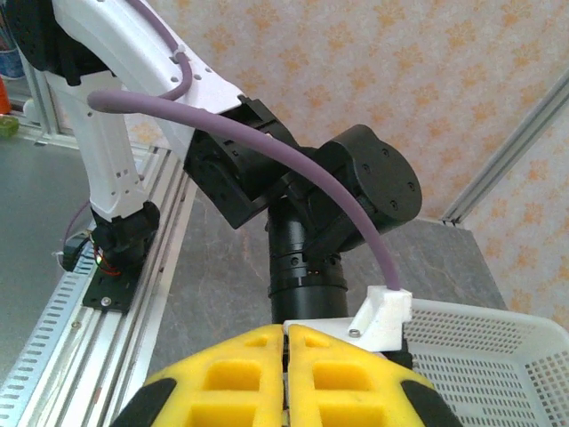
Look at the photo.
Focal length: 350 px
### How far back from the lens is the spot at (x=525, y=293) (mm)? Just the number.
715

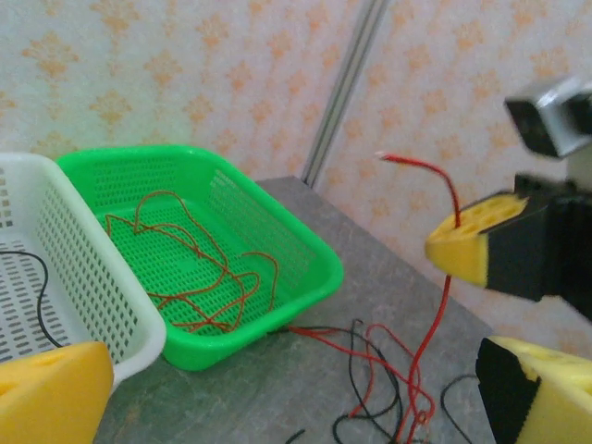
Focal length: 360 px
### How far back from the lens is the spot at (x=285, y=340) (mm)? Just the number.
474

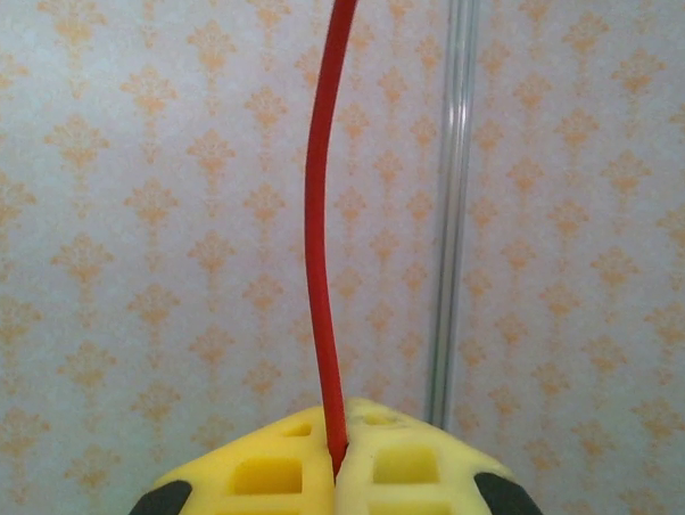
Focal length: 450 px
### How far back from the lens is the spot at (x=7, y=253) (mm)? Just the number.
439

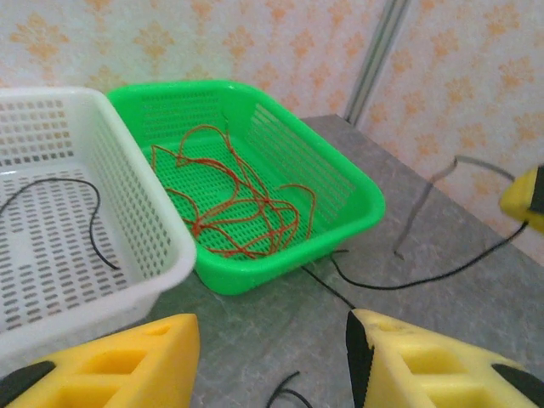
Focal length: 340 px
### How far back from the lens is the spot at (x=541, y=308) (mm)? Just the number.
466

